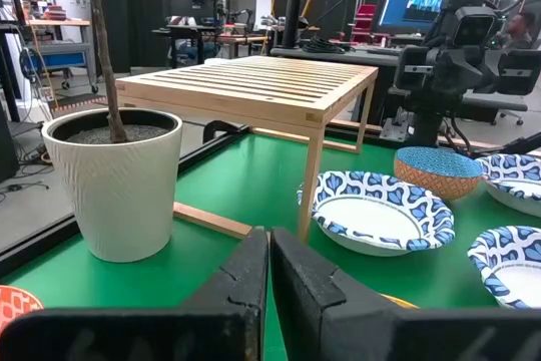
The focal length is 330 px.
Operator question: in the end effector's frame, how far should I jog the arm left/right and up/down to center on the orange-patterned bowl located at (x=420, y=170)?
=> 24.5 cm right and 8.3 cm down
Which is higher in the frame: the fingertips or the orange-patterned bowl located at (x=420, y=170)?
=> the orange-patterned bowl located at (x=420, y=170)
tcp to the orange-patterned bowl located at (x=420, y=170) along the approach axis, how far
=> 34.1 cm
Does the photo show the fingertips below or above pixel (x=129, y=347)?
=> above
